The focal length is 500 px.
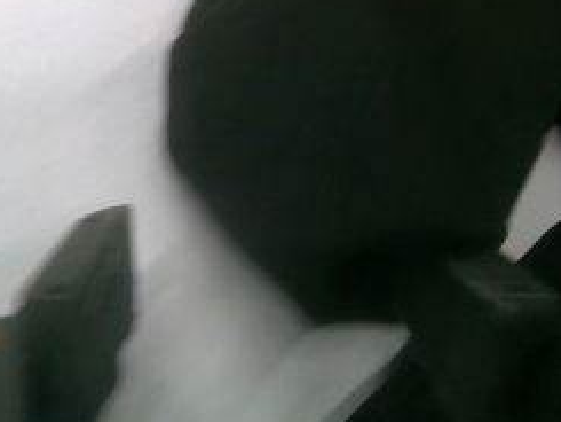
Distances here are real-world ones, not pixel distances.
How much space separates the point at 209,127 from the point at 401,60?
0.042 meters

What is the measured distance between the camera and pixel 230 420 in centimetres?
11.1

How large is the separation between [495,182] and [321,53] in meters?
0.045

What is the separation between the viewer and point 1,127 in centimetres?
13.1

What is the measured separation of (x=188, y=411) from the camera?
109 mm

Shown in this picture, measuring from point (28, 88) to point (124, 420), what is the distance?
9.9 cm

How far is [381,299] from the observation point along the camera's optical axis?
0.103 meters

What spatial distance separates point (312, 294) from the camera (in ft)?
0.355

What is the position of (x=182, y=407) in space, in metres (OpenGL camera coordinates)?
(-0.022, -0.044, -0.109)

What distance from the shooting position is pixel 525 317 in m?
0.072

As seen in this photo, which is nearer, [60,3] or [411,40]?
[411,40]

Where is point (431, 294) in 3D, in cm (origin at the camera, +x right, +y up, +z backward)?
(2.5, -1.4, -8.6)

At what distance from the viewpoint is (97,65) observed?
153 millimetres

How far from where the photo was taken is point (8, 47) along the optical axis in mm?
146

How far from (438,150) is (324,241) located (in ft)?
0.089

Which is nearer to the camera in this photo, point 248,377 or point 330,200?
point 330,200

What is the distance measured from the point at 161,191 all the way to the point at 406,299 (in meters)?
0.073

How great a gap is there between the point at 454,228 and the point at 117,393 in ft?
0.253

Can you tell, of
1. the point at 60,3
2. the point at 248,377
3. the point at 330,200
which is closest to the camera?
the point at 330,200

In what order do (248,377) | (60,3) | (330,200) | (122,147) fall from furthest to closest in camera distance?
(60,3) > (122,147) > (248,377) > (330,200)

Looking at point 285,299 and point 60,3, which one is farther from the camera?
point 60,3

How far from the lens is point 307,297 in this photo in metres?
0.115

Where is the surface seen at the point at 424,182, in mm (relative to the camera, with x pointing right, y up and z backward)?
(25, 5, -90)
